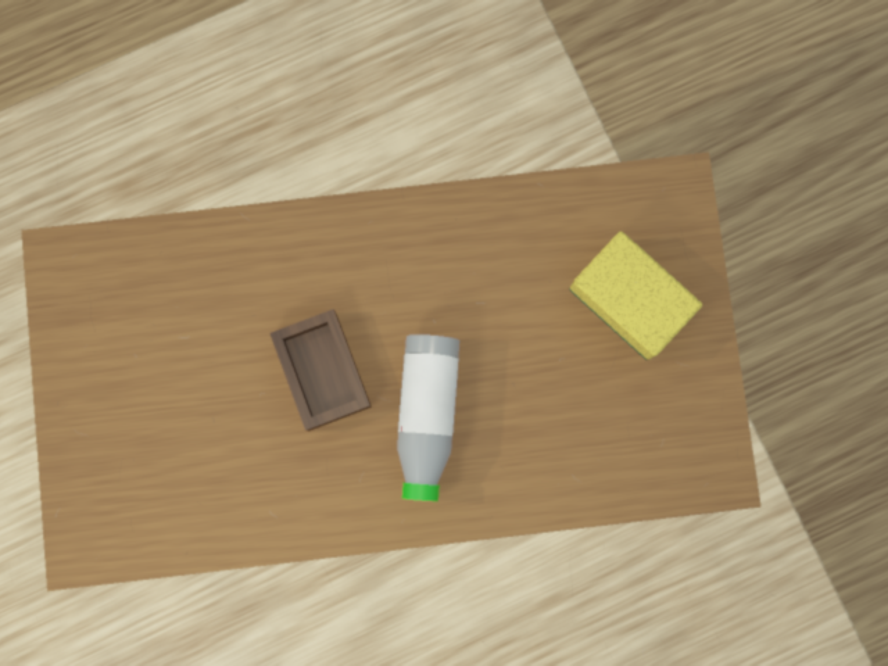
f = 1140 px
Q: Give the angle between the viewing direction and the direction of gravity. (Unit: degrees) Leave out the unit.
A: 7
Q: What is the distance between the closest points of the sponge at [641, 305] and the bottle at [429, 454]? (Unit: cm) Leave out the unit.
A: 10.4
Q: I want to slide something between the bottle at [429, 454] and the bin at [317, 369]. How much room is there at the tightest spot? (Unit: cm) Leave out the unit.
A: 2.5
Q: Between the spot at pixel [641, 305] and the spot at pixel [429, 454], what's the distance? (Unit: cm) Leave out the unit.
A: 21.0
